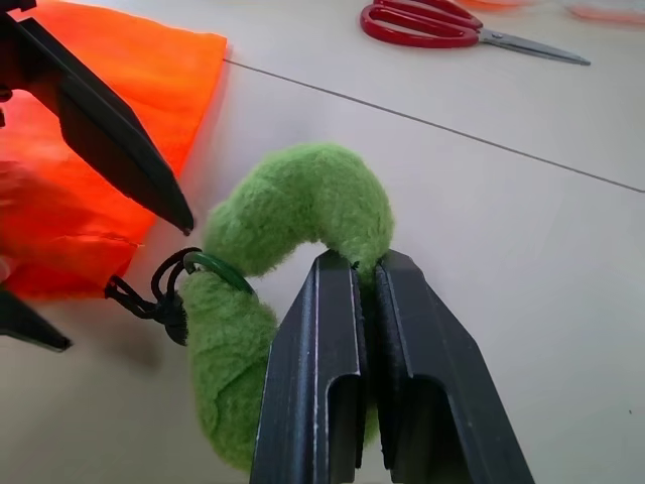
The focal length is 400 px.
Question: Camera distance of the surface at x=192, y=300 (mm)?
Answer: 95 mm

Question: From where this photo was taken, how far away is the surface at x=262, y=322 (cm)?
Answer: 9.1 cm

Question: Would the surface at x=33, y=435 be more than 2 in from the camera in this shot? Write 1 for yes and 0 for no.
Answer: 1

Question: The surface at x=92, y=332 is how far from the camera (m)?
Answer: 0.130 m

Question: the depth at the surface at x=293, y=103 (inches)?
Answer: 9.1 in

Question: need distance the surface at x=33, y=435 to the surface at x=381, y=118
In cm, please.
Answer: 20.4 cm

